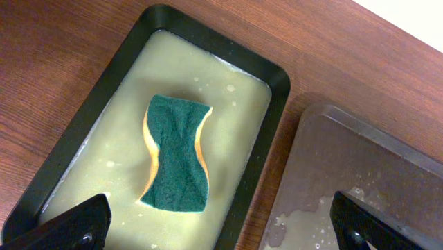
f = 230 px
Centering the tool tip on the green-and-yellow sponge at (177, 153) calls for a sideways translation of 4 centimetres left.
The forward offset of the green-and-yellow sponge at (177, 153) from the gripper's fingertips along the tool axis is 12 centimetres.
